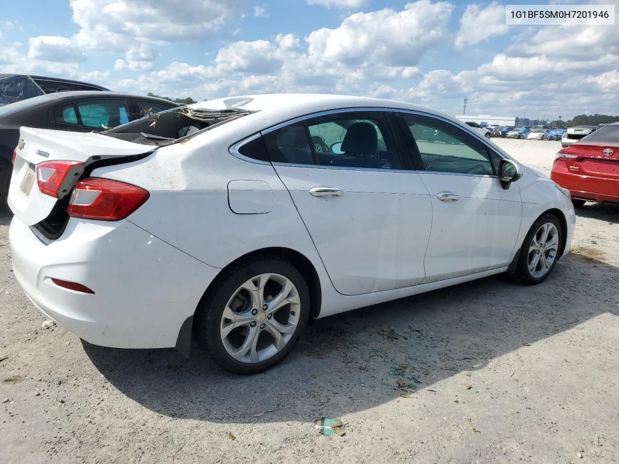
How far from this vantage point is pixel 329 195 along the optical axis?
2891 mm

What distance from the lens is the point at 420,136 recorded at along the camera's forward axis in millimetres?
3539

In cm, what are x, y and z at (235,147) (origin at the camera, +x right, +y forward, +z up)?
(-41, 266, 47)

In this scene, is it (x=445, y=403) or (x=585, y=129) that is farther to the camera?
(x=585, y=129)

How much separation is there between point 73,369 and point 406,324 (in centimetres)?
230

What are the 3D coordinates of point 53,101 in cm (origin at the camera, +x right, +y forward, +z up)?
(-330, 615, 169)

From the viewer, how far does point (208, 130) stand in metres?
2.71

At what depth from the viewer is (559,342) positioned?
3.43 meters

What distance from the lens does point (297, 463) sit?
217 centimetres

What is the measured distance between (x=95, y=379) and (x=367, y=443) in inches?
62.7

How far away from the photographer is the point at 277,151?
2.81m

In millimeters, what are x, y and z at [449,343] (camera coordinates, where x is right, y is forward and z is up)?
(987, 3371, -789)

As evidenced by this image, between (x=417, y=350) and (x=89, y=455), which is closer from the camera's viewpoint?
(x=89, y=455)

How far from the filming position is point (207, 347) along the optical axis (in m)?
2.64

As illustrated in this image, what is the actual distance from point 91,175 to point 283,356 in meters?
1.51

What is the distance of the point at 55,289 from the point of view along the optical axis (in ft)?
7.76

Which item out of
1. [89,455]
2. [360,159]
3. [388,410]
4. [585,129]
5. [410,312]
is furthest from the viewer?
[585,129]

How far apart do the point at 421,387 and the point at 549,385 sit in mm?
789

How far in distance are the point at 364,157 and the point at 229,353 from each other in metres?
1.55

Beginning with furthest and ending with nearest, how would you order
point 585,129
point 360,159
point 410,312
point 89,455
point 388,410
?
point 585,129 → point 410,312 → point 360,159 → point 388,410 → point 89,455

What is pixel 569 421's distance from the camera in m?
2.54

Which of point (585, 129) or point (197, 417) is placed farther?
point (585, 129)

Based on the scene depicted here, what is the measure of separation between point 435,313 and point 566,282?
5.66 feet
